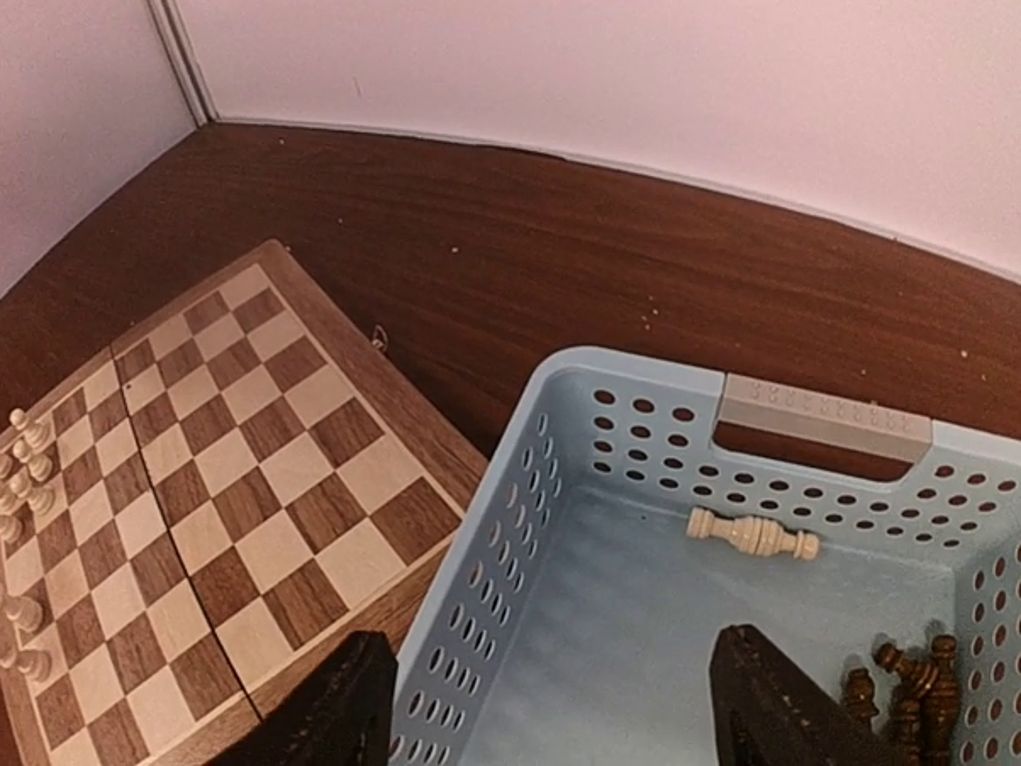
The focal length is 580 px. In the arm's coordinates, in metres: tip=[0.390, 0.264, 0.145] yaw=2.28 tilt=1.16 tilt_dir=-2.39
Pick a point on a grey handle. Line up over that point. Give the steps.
Grey handle: pixel (791, 410)
Going straight down, the gripper lands at: (584, 729)
Gap right in the picture ≈ 0.077 m
Gap up in the picture ≈ 0.088 m
Picture right, in the arm's axes = (cos(yaw), sin(yaw)) = (cos(2.28), sin(2.28)) = (-0.651, 0.759)
Picture up, in the arm's axes = (-sin(yaw), cos(yaw)) = (-0.759, -0.651)
Move = gap right × picture right + gap up × picture up = 0.077 × (-0.651, 0.759) + 0.088 × (-0.759, -0.651) = (-0.117, 0.001) m
Goal = tip + move = (0.390, 0.264) + (-0.117, 0.001) = (0.273, 0.265) m
Distance to move = √((-0.117)² + 0.001²) = 0.117 m
Lined up to begin with (within 0.02 m)? 0.117 ≥ 0.02, so no
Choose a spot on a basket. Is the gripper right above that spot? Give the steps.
Basket: pixel (557, 648)
Going straight down, the gripper lands at: (584, 729)
Gap right in the picture ≈ -0.011 m
Gap up in the picture ≈ 0.035 m
Picture right, in the arm's axes = (cos(yaw), sin(yaw)) = (cos(2.28), sin(2.28)) = (-0.651, 0.759)
Picture up, in the arm's axes = (-sin(yaw), cos(yaw)) = (-0.759, -0.651)
Move = gap right × picture right + gap up × picture up = -0.011 × (-0.651, 0.759) + 0.035 × (-0.759, -0.651) = (-0.019, -0.031) m
Goal = tip + move = (0.390, 0.264) + (-0.019, -0.031) = (0.371, 0.233) m
Distance to move = √((-0.019)² + (-0.031)²) = 0.036 m
Lined up (within 0.02 m)? 0.036 ≥ 0.02, so no
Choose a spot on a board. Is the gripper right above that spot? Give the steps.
Board: pixel (262, 490)
Going straight down, the gripper lands at: (584, 729)
Gap right in the picture ≈ -0.145 m
Gap up in the picture ≈ 0.097 m
Picture right, in the arm's axes = (cos(yaw), sin(yaw)) = (cos(2.28), sin(2.28)) = (-0.651, 0.759)
Picture up, in the arm's axes = (-sin(yaw), cos(yaw)) = (-0.759, -0.651)
Move = gap right × picture right + gap up × picture up = -0.145 × (-0.651, 0.759) + 0.097 × (-0.759, -0.651) = (0.021, -0.173) m
Goal = tip + move = (0.390, 0.264) + (0.021, -0.173) = (0.411, 0.091) m
Distance to move = √(0.021² + (-0.173)²) = 0.174 m
Lined up (within 0.02 m)? 0.174 ≥ 0.02, so no
